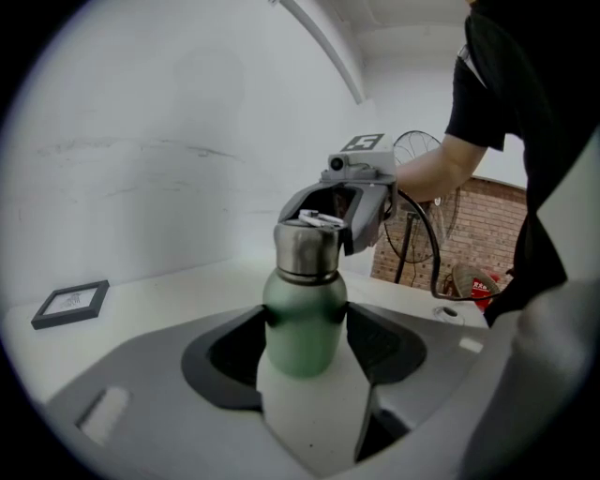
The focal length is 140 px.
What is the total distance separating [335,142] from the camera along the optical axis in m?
0.785

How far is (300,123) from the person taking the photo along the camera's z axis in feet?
1.676

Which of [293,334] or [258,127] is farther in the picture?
[258,127]

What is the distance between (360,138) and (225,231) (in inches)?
14.73

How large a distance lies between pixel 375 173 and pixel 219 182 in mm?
351

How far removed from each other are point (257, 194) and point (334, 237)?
0.403 metres

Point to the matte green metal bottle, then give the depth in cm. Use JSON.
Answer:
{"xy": [302, 330], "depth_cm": 7.6}

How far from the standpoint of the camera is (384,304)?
212 millimetres

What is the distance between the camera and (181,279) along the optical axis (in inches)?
9.42

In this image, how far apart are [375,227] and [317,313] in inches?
3.44

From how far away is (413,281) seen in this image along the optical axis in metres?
1.167

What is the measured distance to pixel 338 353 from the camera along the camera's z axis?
0.432ft

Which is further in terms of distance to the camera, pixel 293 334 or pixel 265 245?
pixel 265 245

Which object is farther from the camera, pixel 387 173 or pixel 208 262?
pixel 208 262

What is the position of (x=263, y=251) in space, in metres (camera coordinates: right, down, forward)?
(-0.131, 0.046, 0.476)

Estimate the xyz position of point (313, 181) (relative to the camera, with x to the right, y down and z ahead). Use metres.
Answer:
(0.057, -0.278, 0.659)

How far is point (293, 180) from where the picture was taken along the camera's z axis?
54.7 cm

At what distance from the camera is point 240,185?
37.0 centimetres
